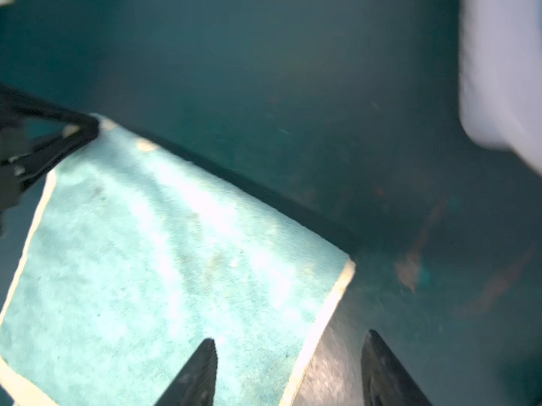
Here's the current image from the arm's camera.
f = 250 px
**Question:** How far forward is the towel at column 160, row 262, measured from the fingertips along where the gripper points, in metres? Number only.
**Answer:** 0.096

**Question:** Would the gripper have to move left or right to meet the towel at column 160, row 262?
**Answer:** left

